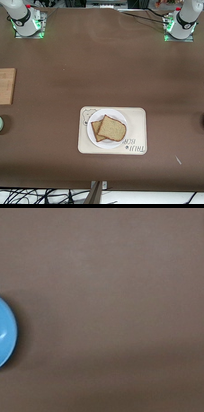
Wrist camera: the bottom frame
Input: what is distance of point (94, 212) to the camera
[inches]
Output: Approximately 22.6 inches
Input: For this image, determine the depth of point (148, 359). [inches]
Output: Approximately 22.9 inches
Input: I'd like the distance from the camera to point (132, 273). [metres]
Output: Approximately 0.576 metres
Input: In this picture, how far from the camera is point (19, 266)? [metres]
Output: Approximately 0.582 metres
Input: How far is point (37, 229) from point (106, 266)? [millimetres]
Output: Approximately 130 millimetres
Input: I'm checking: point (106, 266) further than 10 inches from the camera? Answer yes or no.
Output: Yes
